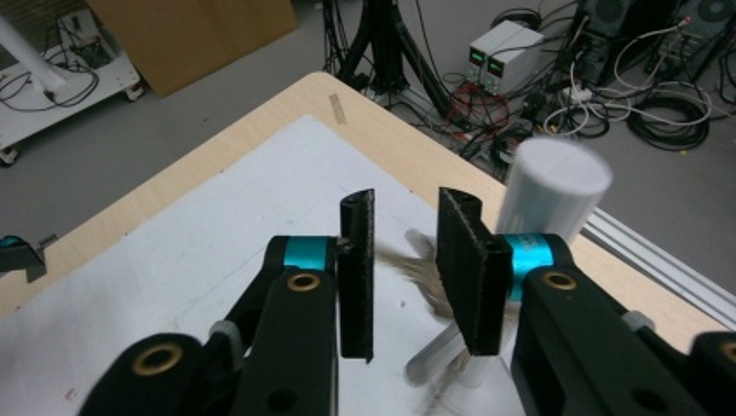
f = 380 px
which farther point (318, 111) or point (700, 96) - Point (700, 96).
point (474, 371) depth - 9.7 inches.
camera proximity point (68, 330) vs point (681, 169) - Point (68, 330).
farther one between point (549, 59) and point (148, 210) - Point (549, 59).
